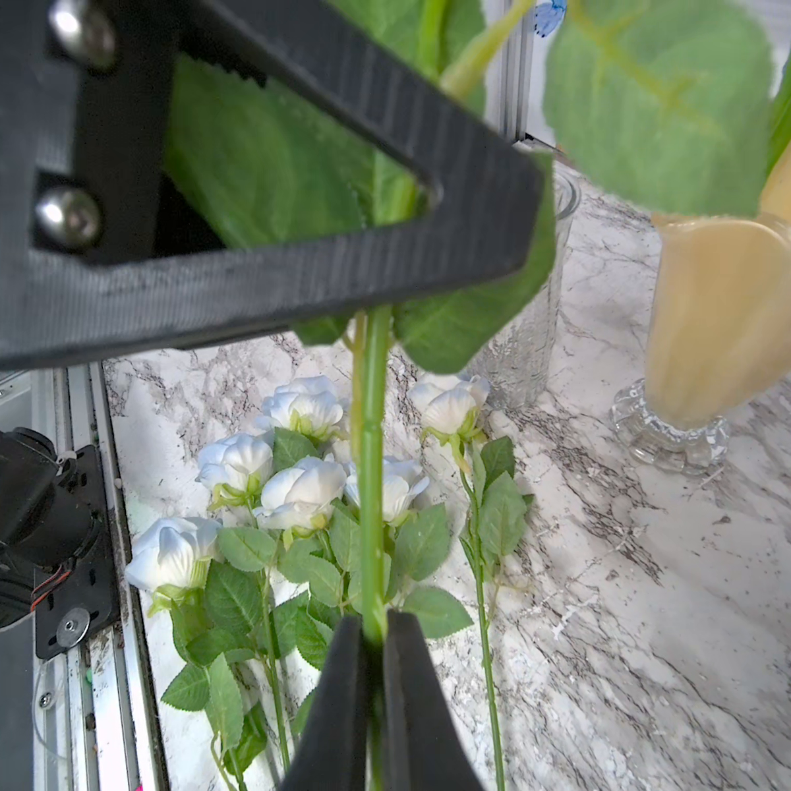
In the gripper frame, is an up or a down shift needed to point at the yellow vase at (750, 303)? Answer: Up.
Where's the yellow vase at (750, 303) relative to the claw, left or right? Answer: Right.
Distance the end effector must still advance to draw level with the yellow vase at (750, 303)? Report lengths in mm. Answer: 162 millimeters.
